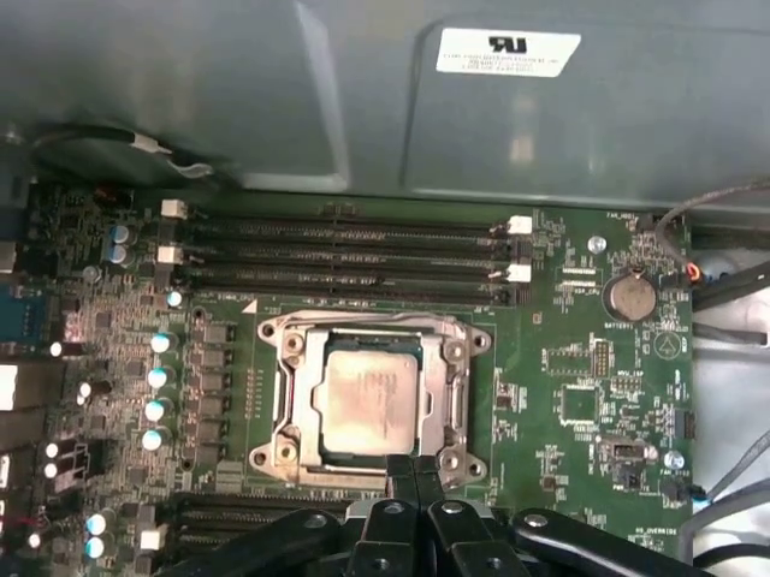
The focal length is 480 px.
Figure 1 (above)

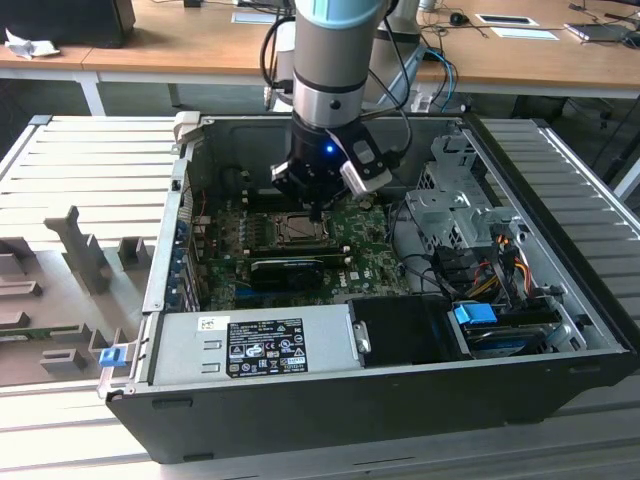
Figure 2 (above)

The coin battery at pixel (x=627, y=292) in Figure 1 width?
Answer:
approximately 0.9 inches
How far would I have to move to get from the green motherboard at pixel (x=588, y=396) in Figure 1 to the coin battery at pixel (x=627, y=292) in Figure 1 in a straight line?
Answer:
approximately 1.9 inches
